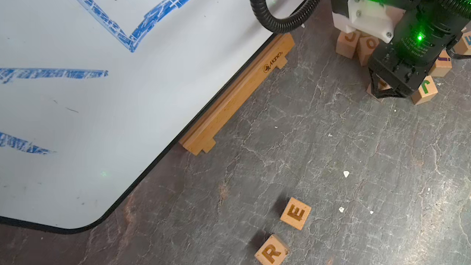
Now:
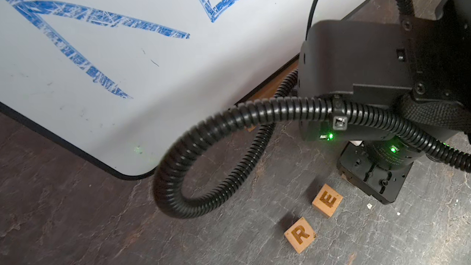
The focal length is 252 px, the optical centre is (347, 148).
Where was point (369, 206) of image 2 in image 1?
[341, 210]
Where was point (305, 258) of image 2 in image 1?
out of view
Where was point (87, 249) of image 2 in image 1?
out of view
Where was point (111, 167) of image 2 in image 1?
[50, 225]
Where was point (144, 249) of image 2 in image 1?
out of view
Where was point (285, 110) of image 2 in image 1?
moved
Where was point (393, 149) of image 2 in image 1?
moved
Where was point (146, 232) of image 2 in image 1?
out of view
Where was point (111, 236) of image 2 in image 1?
out of view
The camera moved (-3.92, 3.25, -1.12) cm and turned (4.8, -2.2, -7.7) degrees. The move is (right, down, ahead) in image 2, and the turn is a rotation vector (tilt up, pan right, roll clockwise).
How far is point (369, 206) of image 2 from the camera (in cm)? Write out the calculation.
In image 1: (341, 210)
Lens distortion: small
Corrected for the turn = (341, 210) rotated by (-4.8, 2.2, 7.7) degrees = (341, 232)
Shift in x = 341 - 369 = -28 px
Pixels from centre = 341 - 347 = -6 px
Depth = (focal length * move right - pixels from centre * move ahead) / shift = (252 * (-3.92) - (-6) * (-1.12)) / (-28) = (-987.84 - 6.72) / (-28) = -994.56 / (-28) = 35.5 cm
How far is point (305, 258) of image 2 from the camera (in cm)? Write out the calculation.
In image 1: out of view, so can't triangulate
Depth by eye ≈ 32.6 cm
